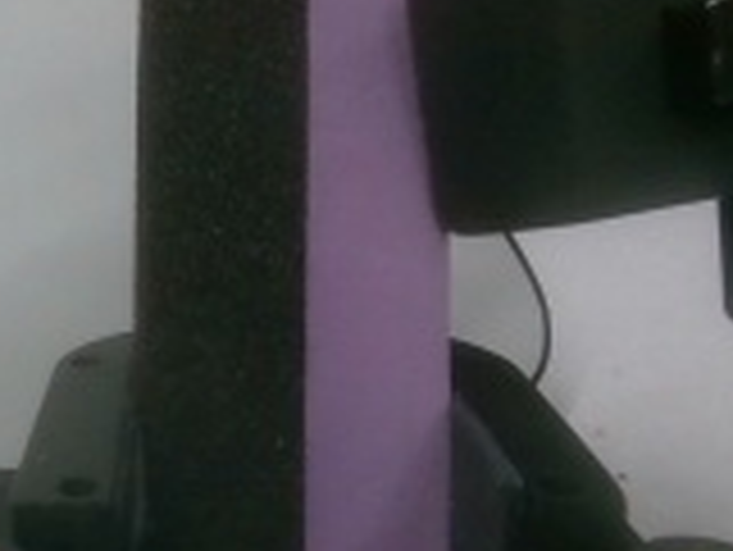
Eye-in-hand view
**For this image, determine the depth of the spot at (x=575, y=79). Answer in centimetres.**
Looks like 8.4 centimetres.

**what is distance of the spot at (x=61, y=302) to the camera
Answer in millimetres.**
It's 220 millimetres away.

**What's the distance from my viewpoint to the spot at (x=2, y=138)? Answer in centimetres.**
It's roughly 22.5 centimetres from the lens.

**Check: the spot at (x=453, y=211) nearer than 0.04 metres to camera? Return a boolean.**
False

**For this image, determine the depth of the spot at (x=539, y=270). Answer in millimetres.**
Close to 434 millimetres.

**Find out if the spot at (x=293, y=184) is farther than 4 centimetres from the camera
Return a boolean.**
True

